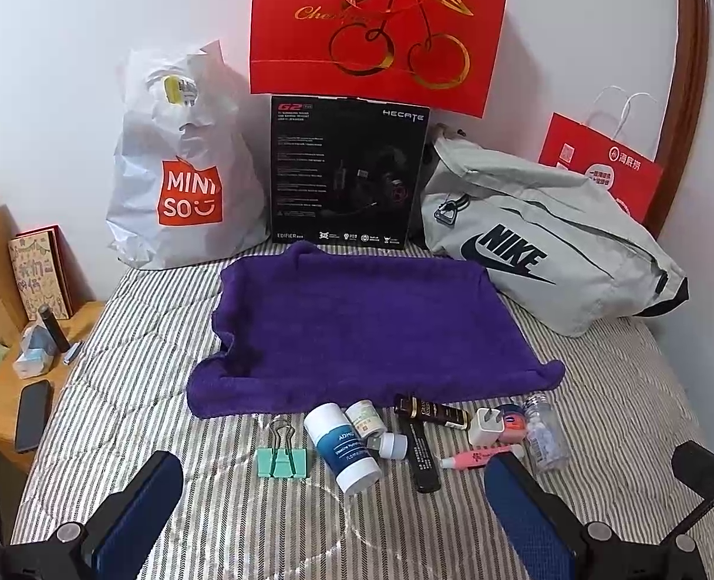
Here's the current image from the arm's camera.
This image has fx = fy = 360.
Judging by depth only, is the black bar @ (423, 455) nearer to the viewer than the white Miniso bag @ (182, 173)?
(a) Yes
(b) No
a
How far from the camera would you say the white plug @ (487, 427) is?
(a) 0.56 m
(b) 0.30 m
b
Is the point at (341, 513) more distant from the camera than 0.5 m?
(a) Yes
(b) No
b
does the camera sit more than 0.8 m from the grey Nike bag @ (546, 243)
(a) No
(b) Yes
a
Which is nearer to us in this shot, the point at (81, 452) or the purple towel @ (370, 326)?
(a) the purple towel @ (370, 326)
(b) the point at (81, 452)
b
